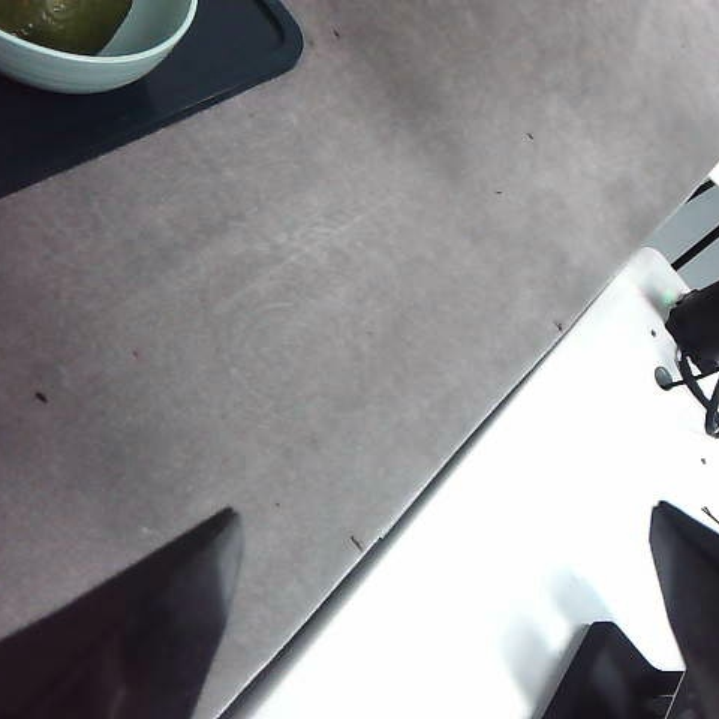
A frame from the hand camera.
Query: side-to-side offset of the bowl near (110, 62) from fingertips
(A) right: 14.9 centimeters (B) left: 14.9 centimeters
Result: (B)
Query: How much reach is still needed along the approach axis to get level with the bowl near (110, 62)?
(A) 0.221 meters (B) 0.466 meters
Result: (A)
